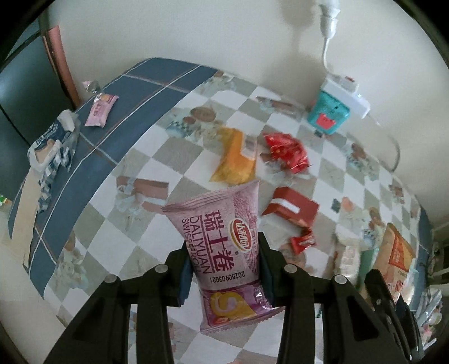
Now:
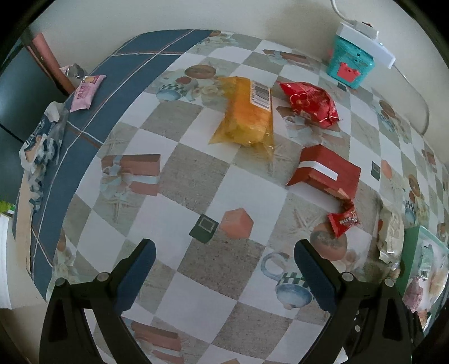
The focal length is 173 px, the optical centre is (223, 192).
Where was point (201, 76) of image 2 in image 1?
[204, 118]
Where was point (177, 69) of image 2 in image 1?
[184, 108]
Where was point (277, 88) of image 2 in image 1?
[263, 137]
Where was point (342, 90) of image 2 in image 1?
[317, 137]
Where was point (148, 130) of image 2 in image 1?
[158, 161]
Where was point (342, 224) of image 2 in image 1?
[301, 244]
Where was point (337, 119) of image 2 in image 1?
[307, 165]
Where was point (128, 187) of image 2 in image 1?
[141, 205]
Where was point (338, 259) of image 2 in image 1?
hidden
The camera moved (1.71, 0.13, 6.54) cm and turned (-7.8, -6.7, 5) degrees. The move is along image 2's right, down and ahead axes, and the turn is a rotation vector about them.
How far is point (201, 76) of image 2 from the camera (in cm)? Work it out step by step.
In image 1: (204, 118)
Lens distortion: too large to triangulate
Depth ≈ 21.9 cm
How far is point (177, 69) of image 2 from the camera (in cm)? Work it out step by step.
In image 1: (184, 108)
Lens distortion: too large to triangulate
Depth ≈ 22.7 cm
